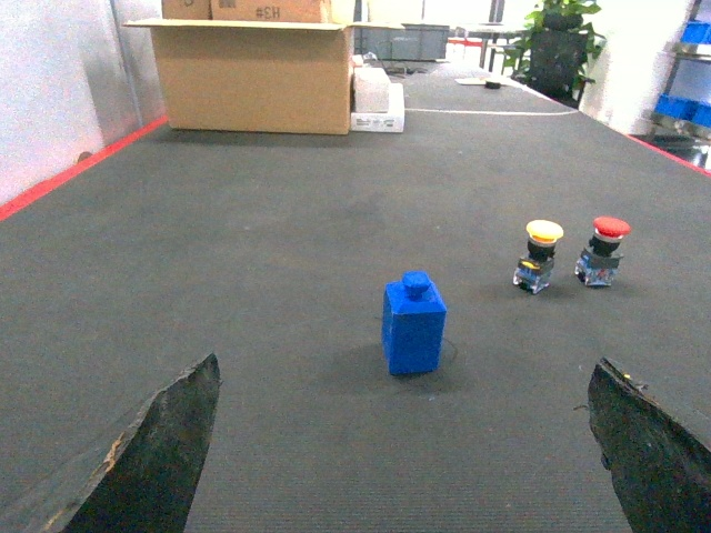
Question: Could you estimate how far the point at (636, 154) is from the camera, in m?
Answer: roughly 1.075 m

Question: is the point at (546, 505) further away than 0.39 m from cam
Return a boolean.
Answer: false

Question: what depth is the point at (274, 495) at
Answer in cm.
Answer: roughly 30.7 cm

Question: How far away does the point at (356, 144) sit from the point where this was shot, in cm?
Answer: roughly 107.2 cm

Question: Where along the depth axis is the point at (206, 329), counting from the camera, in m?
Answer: roughly 0.457 m

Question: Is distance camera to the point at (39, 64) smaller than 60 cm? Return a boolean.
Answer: false

